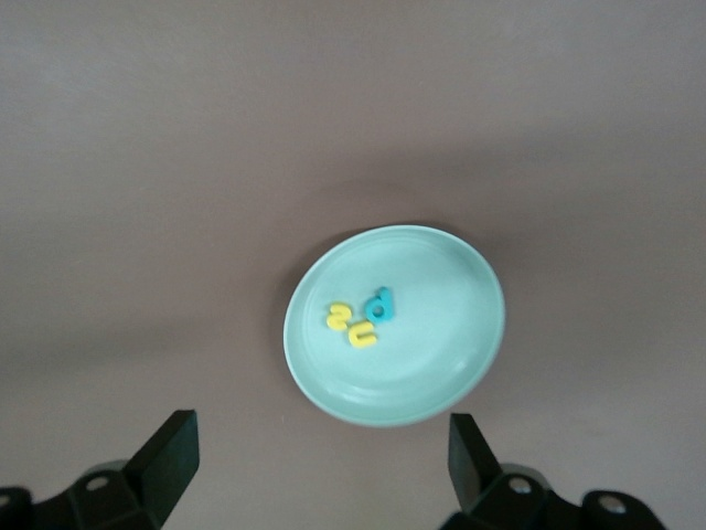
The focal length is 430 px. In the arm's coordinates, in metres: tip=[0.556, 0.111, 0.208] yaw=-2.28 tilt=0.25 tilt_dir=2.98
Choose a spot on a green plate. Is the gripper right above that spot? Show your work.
Green plate: at (441, 364)
Spot straight below the gripper: (307, 256)
Error right in the picture ≈ 0.124 m
Error up in the picture ≈ -0.117 m
Picture right, in the arm's axes = (cos(yaw), sin(yaw)) = (cos(-2.28), sin(-2.28)) = (-0.651, -0.759)
Picture up, in the arm's axes = (-sin(yaw), cos(yaw)) = (0.759, -0.651)
Move = error right * picture right + error up * picture up = 0.124 * (-0.651, -0.759) + (-0.117) * (0.759, -0.651) = (-0.170, -0.018) m
Target = tip + move = (0.556, 0.111) + (-0.170, -0.018) = (0.386, 0.093) m
Distance to move = sqrt((-0.170)^2 + (-0.018)^2) = 0.171 m
Lined up (within 0.02 m)? 0.171 >= 0.02, so no
